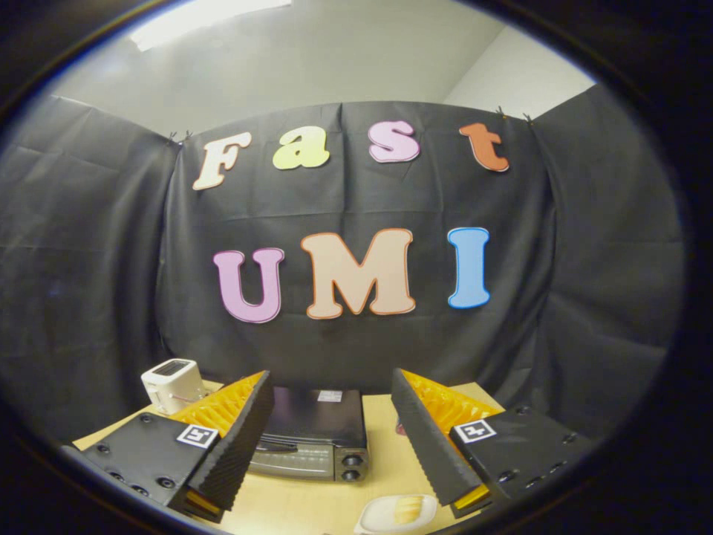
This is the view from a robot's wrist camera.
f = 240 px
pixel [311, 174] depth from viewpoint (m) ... 0.80
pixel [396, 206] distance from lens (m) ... 0.76
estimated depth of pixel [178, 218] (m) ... 0.84
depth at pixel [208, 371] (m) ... 0.80
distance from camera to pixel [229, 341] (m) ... 0.80
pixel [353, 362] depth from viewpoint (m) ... 0.75
